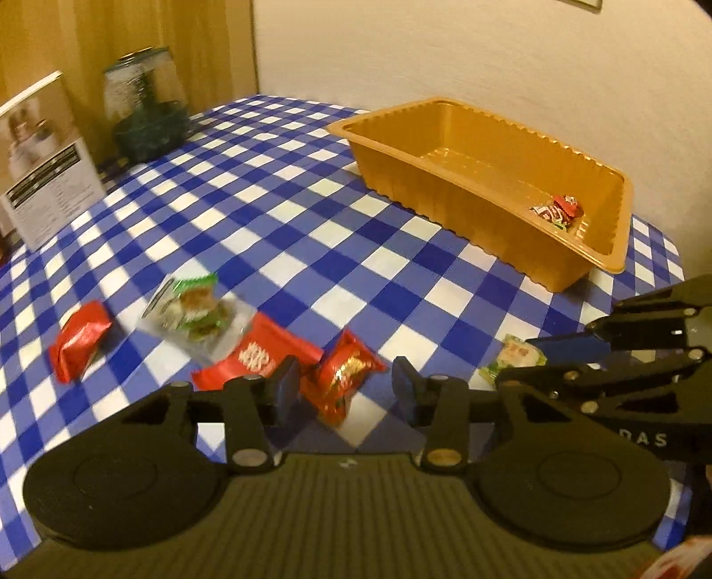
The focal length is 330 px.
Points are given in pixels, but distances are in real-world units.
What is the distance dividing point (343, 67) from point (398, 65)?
10.7 centimetres

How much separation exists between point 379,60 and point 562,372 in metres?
0.495

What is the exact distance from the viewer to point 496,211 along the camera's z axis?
0.703ft

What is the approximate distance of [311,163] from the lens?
36.9 cm

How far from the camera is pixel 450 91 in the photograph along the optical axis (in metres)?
0.404

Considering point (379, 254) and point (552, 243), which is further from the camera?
point (379, 254)

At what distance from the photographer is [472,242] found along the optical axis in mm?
264

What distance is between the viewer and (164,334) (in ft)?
0.617

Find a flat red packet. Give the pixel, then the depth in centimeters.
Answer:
[258, 356], 16.8 centimeters

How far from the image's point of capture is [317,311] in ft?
0.724

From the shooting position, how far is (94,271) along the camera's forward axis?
0.826 feet

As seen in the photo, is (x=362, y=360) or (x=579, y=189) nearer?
(x=362, y=360)

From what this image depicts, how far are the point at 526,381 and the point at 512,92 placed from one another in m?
0.384

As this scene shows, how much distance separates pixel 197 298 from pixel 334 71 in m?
0.489

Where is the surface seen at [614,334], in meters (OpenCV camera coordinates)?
(0.147, 0.029, 0.136)

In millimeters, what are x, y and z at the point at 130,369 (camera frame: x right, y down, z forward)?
(-147, 60, 186)

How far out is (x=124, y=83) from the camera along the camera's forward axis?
309mm

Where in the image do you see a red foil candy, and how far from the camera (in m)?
[342,379], 0.168 m

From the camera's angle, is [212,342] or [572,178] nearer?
[212,342]
